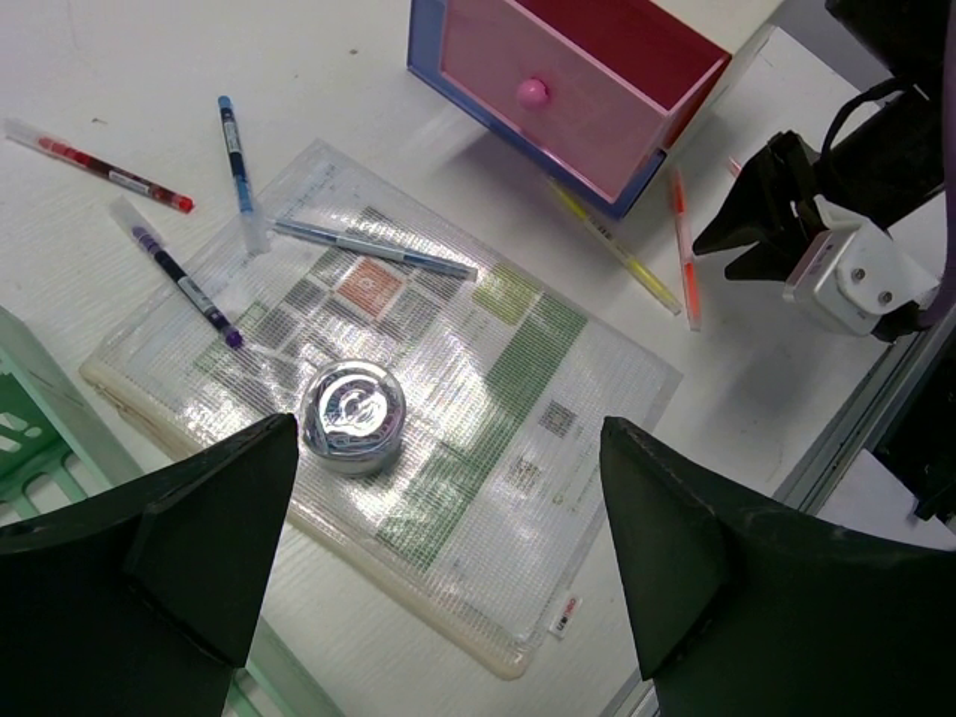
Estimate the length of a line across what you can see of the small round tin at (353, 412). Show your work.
Real size ≈ 6.5 cm
Edges: (353, 360), (353, 474)
Size in pixels = 474 - 360 = 114 px
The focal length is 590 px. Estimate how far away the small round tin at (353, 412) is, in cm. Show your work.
Depth = focal length × real size / size in pixels = 590 × 6.5 / 114 = 33.6 cm
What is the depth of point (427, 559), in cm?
35.0
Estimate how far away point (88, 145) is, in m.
0.420
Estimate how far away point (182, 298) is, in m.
0.385
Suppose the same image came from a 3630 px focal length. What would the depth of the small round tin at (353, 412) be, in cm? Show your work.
Depth = focal length × real size / size in pixels = 3630 × 6.5 / 114 = 207.0 cm
